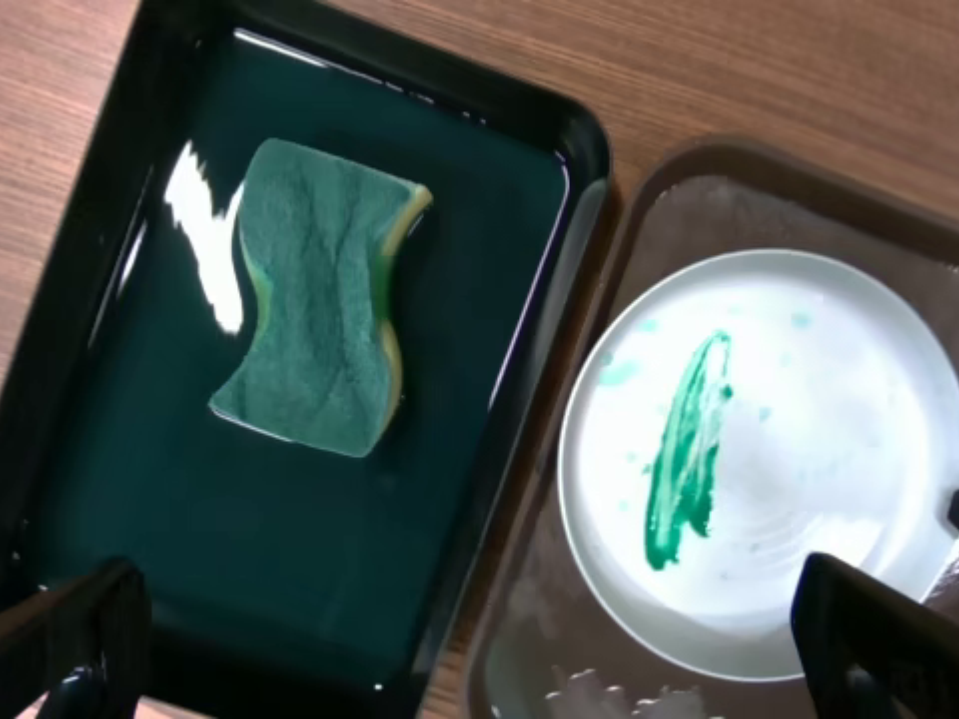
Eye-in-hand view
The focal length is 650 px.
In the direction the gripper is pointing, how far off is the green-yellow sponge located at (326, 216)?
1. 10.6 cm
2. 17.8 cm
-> 2
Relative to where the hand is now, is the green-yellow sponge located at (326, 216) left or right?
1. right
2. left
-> 2
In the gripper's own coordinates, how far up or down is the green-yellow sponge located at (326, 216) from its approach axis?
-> 1.2 cm up
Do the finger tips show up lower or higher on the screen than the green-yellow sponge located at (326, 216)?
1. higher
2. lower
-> 2
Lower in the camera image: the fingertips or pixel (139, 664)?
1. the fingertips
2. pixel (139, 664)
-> 2
